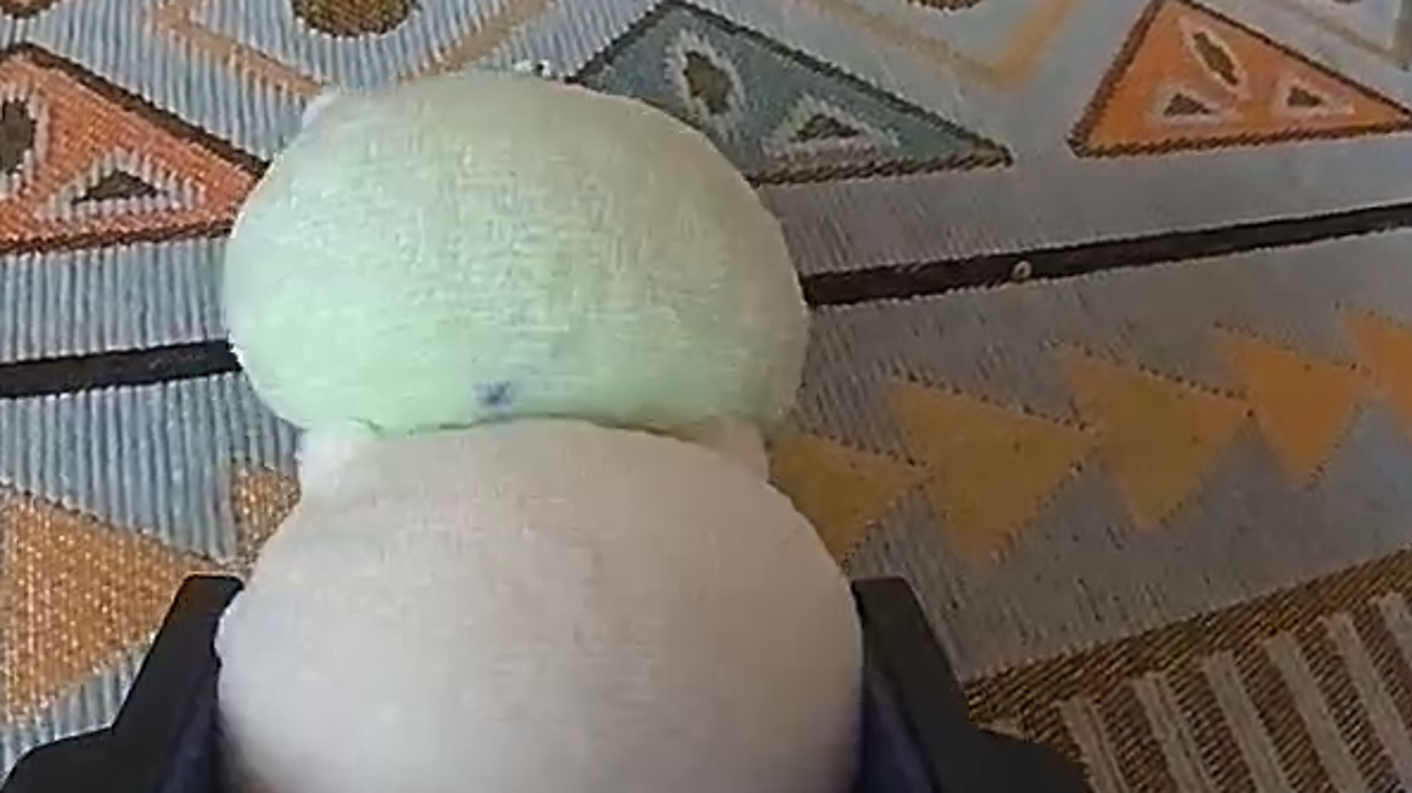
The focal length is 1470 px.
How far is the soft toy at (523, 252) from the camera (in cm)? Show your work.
Actual span ~ 4.8 cm
Opposite edges: (224, 258), (783, 247)
Apparent span = sqrt((783 - 224)**2 + (258 - 247)**2) = 559 px
Depth = focal length * actual span / apparent span = 1470 * 4.8 / 559 = 12.6 cm
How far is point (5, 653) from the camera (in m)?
0.14
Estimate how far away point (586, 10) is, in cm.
22.4
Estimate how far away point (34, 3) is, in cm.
21.0
